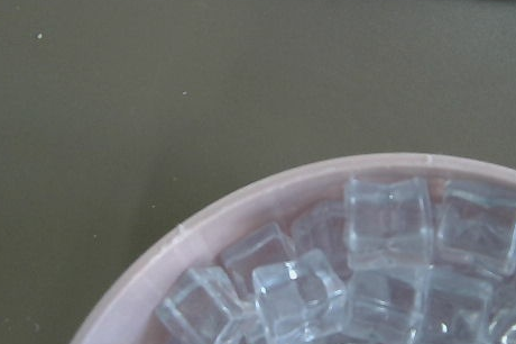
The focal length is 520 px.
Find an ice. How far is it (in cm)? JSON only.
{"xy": [392, 232], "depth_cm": 15.4}
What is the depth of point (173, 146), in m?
0.241
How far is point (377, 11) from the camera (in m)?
0.244
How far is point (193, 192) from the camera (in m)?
0.238
